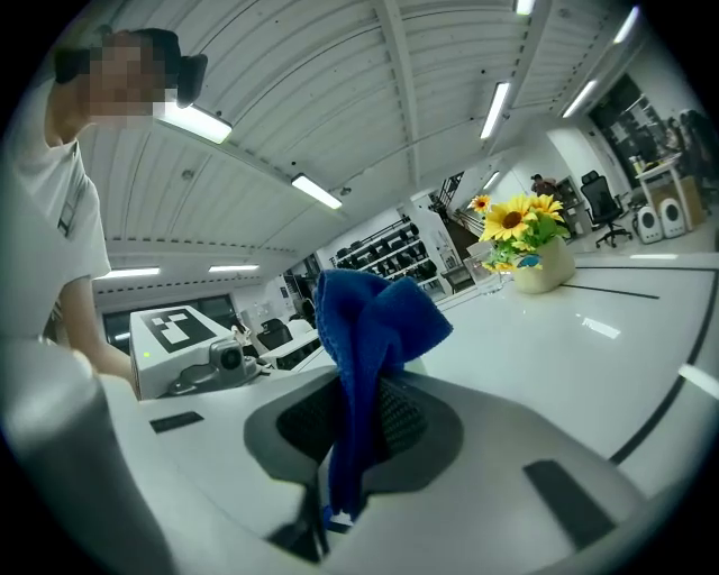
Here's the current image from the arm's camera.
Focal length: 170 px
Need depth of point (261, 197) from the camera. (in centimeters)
From the lens, point (261, 197) is about 222.8 centimeters away.
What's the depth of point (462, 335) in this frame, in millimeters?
The distance between the lens and point (462, 335) is 253 millimeters.
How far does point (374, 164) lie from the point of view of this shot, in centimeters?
In this image, the depth of point (374, 164) is roughly 247.5 centimeters.
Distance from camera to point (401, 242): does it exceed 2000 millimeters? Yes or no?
yes
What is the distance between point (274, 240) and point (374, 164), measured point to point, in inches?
The vector from point (274, 240) to point (374, 164) has a length of 105.9 inches.
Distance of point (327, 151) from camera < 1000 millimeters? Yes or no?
no
